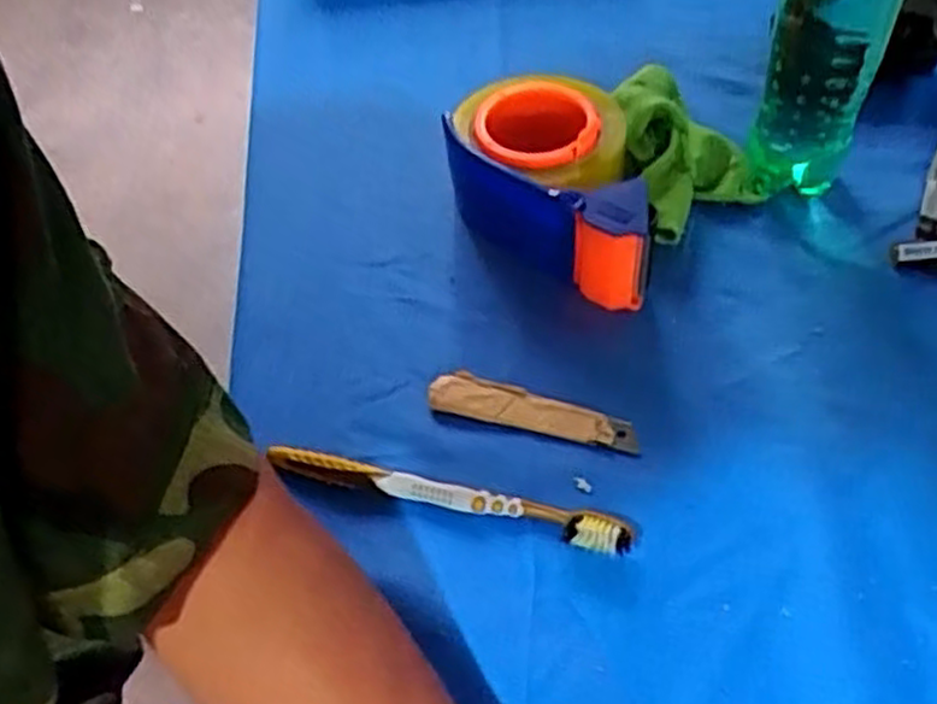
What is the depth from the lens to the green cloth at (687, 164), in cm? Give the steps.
Edge pixels: (644, 64), (713, 203)
True size across the view: about 9.5 cm
Size in the image = sqrt((713 - 644)^2 + (203 - 64)^2) = 155 px
Focal length: about 880 px
Distance from the camera = focal length * true size / size in the image = 880 * 9.5 / 155 = 53.9 cm
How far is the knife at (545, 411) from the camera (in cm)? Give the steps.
Edge pixels: (427, 387), (634, 432)
True size across the view: about 11.0 cm
Size in the image = sqrt((634 - 427)^2 + (432 - 387)^2) = 212 px
Distance from the camera = focal length * true size / size in the image = 880 * 11.0 / 212 = 45.7 cm
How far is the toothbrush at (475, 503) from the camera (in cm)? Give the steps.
Edge pixels: (267, 459), (637, 540)
True size across the view: about 18.3 cm
Size in the image = sqrt((637 - 267)^2 + (540 - 459)^2) = 379 px
Distance from the camera = focal length * true size / size in the image = 880 * 18.3 / 379 = 42.5 cm
